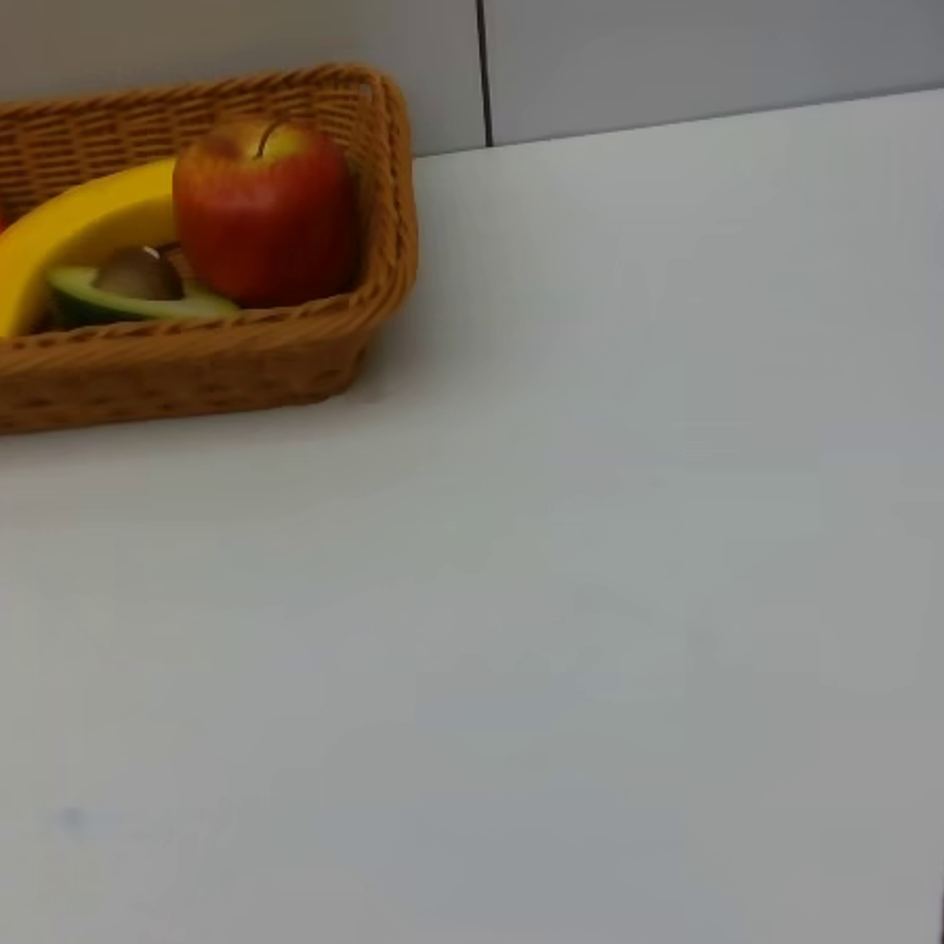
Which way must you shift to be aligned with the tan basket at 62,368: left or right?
Left
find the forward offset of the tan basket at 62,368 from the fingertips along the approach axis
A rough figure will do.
Approx. 37 cm
